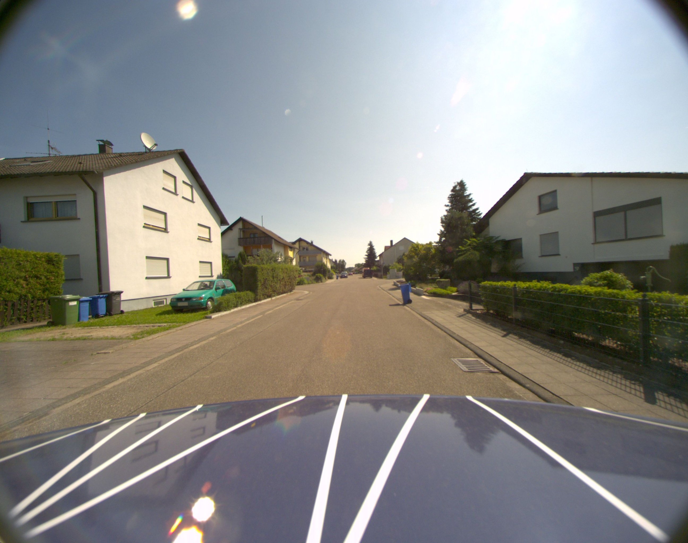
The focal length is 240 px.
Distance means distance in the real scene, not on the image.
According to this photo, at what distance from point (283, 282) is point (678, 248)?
1898cm

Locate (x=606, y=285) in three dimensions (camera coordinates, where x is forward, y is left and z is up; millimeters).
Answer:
(7035, -7610, -345)

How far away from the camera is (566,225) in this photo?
13.9 meters

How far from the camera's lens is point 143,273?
518 inches

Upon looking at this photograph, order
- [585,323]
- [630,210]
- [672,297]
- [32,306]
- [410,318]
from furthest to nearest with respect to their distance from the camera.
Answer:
[630,210], [672,297], [32,306], [410,318], [585,323]

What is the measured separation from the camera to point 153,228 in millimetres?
14110

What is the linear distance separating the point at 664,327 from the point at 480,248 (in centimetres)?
1559

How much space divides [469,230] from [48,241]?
25.4m

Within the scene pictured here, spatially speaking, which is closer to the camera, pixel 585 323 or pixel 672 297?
pixel 585 323

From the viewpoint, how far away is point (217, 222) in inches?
819

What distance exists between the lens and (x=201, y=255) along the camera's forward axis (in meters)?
18.3

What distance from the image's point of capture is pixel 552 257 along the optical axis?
48.5 ft

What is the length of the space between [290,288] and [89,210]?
11364mm

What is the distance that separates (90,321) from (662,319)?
1620 centimetres

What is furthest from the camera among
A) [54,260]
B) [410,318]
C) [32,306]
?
[54,260]

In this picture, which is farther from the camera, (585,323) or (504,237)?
(504,237)

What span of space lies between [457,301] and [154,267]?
17315mm

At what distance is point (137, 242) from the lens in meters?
12.8

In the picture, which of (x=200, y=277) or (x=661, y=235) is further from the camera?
(x=200, y=277)

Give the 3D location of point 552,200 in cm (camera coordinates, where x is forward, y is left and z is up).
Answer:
(1485, -1272, 455)

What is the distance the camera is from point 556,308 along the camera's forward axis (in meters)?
4.74

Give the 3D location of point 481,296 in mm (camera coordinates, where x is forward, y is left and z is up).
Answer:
(7582, -4263, -692)

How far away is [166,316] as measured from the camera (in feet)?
33.8
